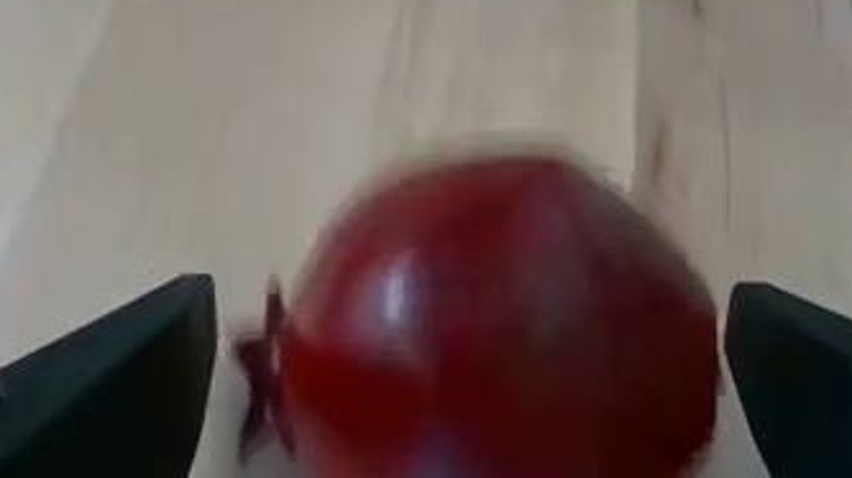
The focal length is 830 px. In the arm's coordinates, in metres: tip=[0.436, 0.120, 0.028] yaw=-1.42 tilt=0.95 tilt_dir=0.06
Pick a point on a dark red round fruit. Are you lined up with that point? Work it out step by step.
Dark red round fruit: at (505, 359)
Going straight down, the gripper lands at: (481, 332)
Offset right in the picture ≈ -0.005 m, after correcting for the viewing angle (in raw pixels, the point is right of the landing spot)
Offset up in the picture ≈ -0.017 m
Picture right, in the arm's axes = (cos(yaw), sin(yaw)) = (cos(-1.42), sin(-1.42)) = (0.150, -0.989)
Picture up, in the arm's axes = (-sin(yaw), cos(yaw)) = (0.989, 0.150)
Move = offset right * picture right + offset up * picture up = -0.005 * (0.150, -0.989) + (-0.017) * (0.989, 0.150) = (-0.018, 0.002) m
New position = tip + move = (0.436, 0.120) + (-0.018, 0.002) = (0.418, 0.122) m
Length of the move = sqrt((-0.018)^2 + 0.002^2) = 0.018 m
Lined up (within 0.02 m)? 0.018 < 0.02, so yes
